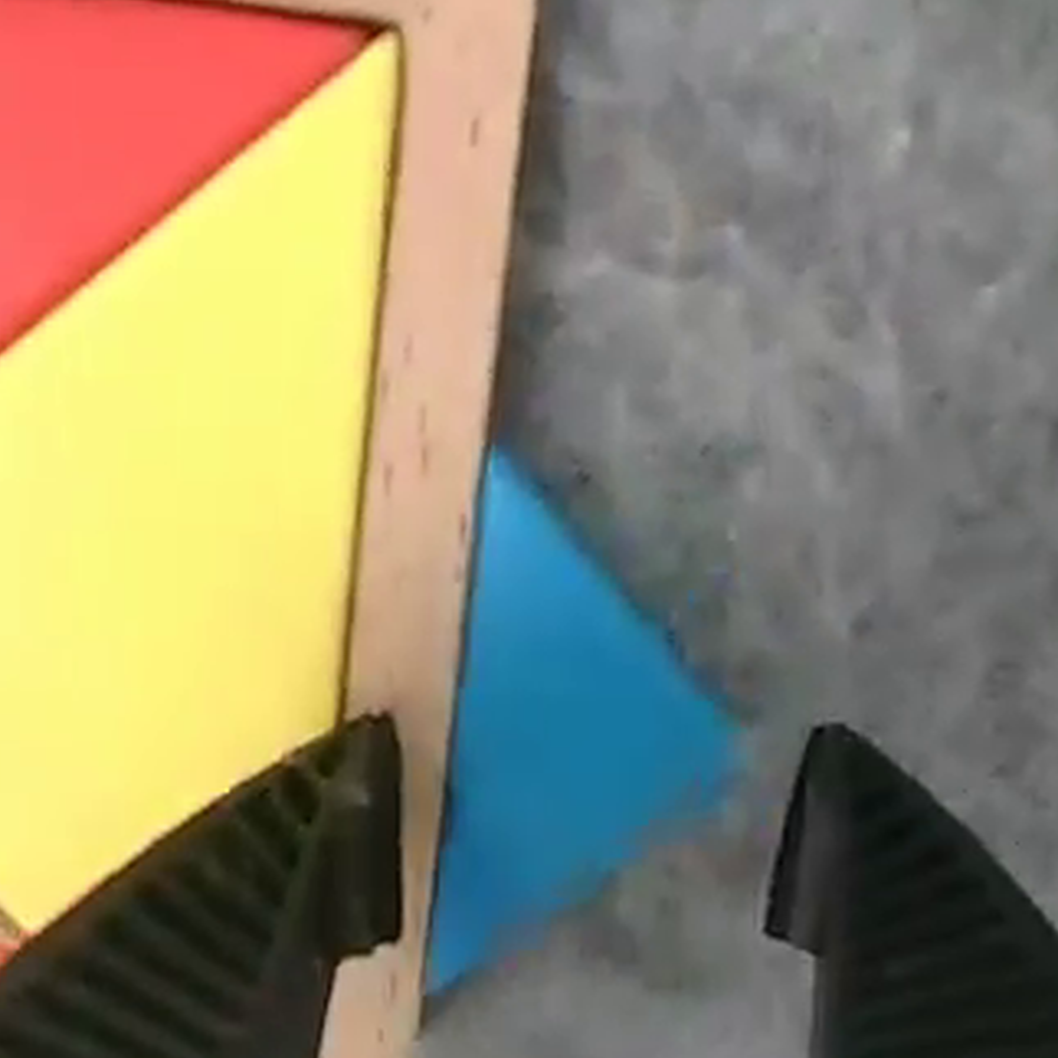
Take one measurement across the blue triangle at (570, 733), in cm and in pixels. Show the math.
Actual span ≈ 2.4 cm
Edge pixels: (459, 721), (735, 753)
Span in pixels = √((735 - 459)² + (753 - 721)²) = 278 px
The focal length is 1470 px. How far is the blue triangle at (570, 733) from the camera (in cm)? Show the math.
Depth = focal length · actual span / span in pixels = 1470 · 2.4 / 278 = 12.7 cm
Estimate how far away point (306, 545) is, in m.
0.12
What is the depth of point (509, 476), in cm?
11.9
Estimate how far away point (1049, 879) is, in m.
0.14
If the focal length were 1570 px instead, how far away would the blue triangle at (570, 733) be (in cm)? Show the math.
Depth = focal length · actual span / span in pixels = 1570 · 2.4 / 278 = 13.6 cm
